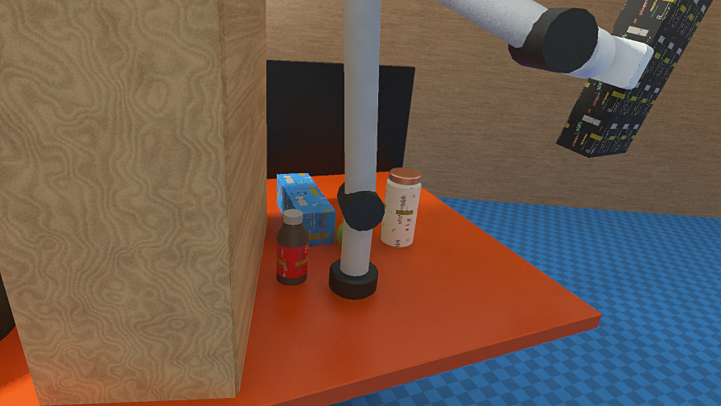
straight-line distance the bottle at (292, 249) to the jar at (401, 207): 0.231 m.
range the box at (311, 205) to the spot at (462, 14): 0.453 m.
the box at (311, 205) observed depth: 0.806 m.
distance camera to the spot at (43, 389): 0.436 m.
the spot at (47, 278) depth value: 0.387 m.
